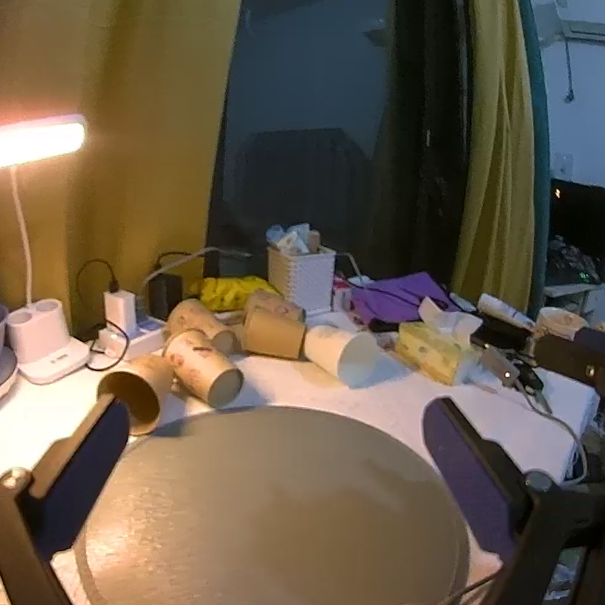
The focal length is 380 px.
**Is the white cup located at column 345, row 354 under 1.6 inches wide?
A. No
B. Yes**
A.

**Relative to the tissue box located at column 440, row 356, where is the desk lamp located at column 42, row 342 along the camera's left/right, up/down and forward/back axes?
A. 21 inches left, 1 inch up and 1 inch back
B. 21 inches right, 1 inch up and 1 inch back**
A.

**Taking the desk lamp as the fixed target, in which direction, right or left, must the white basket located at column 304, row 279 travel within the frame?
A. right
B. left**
B.

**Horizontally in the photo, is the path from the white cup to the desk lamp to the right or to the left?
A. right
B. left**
B.

